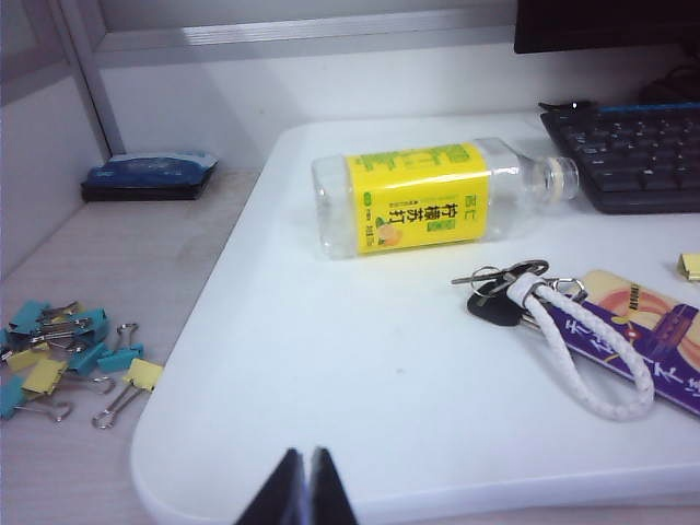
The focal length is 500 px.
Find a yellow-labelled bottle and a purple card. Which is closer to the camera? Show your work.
Yellow-labelled bottle: at (422, 197), depth ≈ 30.3 cm
Purple card: at (645, 339), depth ≈ 23.8 cm
Compare the depths: 23.8 < 30.3
Answer: purple card
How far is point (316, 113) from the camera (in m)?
0.578
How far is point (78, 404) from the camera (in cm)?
30.7
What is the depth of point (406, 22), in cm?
52.3
